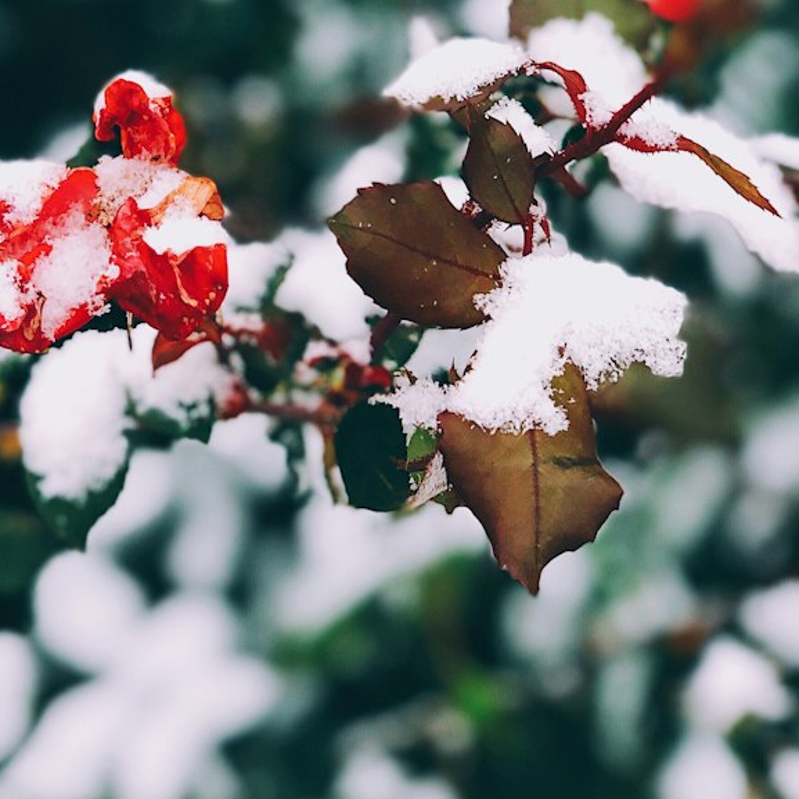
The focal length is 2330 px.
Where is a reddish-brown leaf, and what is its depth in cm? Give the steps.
Position in the image: (532, 482)
Endpoints: (515, 431), (555, 557)
Size in the image = sqrt((555 - 515)^2 + (557 - 431)^2) = 132 px
Physical size ≈ 1.7 cm
Distance from the camera = focal length * physical size / size in the image = 2330 * 1.7 / 132 = 30.0 cm
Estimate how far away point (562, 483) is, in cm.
29.3
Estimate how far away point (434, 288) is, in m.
0.300
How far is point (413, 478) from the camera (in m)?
0.311
